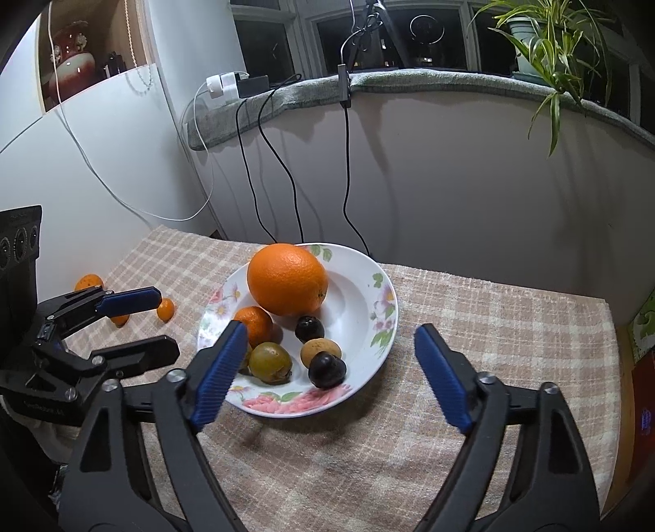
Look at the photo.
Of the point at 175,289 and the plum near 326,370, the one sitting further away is the point at 175,289.
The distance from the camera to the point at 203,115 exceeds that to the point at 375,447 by 296 millimetres.
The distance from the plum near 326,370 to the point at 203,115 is 548 millimetres.
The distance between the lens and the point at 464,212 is 362 millimetres.
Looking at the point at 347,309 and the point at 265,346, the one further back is the point at 347,309.
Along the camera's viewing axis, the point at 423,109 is 286 millimetres out.
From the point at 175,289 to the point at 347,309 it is 247 millimetres.
